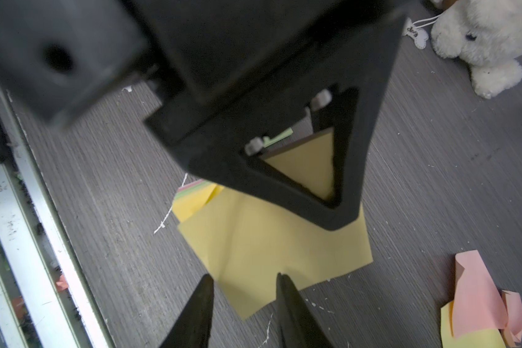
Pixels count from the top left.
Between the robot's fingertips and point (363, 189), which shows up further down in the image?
The robot's fingertips are further down in the image.
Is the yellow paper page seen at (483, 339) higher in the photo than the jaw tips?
No.
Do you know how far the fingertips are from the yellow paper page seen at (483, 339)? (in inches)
12.0 inches away.
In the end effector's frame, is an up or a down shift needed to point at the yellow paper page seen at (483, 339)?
Go down.
